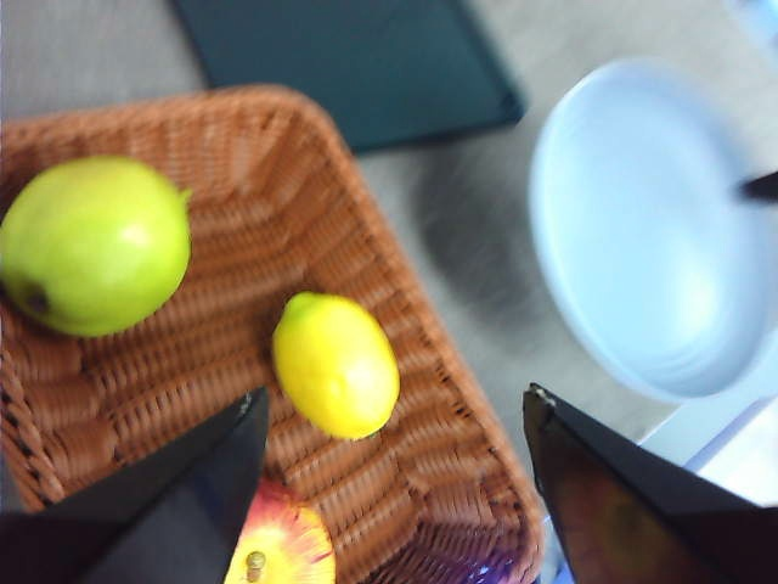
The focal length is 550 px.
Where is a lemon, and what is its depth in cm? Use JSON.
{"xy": [337, 366], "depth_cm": 26.3}
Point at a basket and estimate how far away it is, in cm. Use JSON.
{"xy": [450, 403], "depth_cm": 29.7}
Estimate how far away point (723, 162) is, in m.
0.40
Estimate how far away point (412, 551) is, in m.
0.30
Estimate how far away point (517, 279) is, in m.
0.42
